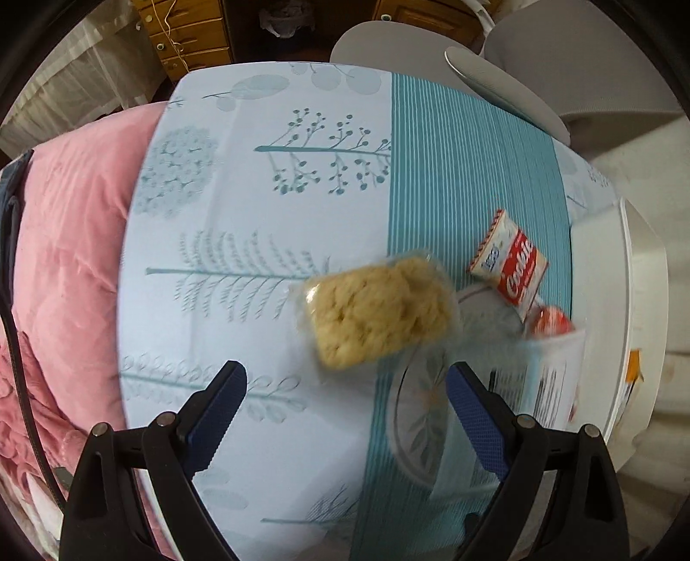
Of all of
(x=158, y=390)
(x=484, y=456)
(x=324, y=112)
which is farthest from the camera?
(x=324, y=112)

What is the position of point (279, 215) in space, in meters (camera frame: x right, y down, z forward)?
(-0.042, -0.050, 0.164)

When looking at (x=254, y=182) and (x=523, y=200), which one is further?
(x=523, y=200)

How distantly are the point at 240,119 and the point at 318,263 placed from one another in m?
0.13

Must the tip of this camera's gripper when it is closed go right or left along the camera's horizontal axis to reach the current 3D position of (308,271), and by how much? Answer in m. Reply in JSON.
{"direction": "left", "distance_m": 0.023}

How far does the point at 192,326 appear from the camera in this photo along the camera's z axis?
15.4 cm

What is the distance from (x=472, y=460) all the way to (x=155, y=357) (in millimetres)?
249

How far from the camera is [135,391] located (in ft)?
0.48

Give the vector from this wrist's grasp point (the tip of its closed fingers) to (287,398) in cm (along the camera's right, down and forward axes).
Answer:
(-3.7, 3.4, 3.0)

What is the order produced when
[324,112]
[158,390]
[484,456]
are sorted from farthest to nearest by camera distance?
[324,112]
[158,390]
[484,456]

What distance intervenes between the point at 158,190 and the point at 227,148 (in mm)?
62

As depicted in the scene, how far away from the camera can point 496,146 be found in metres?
0.19

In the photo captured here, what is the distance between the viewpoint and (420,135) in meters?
0.18

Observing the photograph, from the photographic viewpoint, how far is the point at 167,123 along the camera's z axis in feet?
0.50

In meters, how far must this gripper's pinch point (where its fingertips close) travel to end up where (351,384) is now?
0.04

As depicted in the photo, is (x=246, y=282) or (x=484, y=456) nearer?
(x=484, y=456)

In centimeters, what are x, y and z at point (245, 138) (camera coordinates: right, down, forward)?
(-7.3, -11.4, 16.2)

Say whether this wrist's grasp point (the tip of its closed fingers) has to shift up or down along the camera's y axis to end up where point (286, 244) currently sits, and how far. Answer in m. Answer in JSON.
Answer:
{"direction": "up", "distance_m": 0.066}

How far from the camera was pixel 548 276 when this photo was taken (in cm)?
19.2

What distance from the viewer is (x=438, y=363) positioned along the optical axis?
17.5 centimetres

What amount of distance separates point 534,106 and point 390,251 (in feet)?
0.88

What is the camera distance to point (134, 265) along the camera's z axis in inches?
5.86

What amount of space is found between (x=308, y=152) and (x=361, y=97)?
73mm

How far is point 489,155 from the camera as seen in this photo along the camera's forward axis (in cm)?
18.8

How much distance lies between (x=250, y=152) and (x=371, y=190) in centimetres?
9.1

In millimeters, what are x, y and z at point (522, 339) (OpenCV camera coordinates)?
(139, 37, 172)

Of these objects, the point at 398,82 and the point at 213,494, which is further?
the point at 398,82
